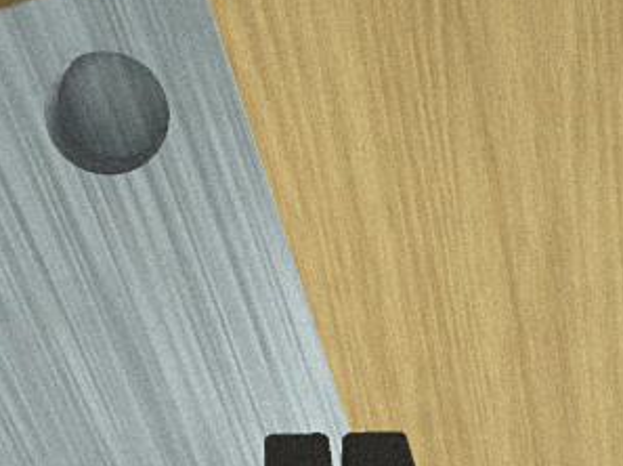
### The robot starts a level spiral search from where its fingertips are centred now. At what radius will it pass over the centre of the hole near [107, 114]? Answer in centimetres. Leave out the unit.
5.6

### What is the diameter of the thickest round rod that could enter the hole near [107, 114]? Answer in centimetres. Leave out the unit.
2.5

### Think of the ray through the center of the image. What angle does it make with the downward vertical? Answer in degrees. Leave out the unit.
19

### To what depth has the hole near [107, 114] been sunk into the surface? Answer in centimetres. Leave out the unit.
1.9

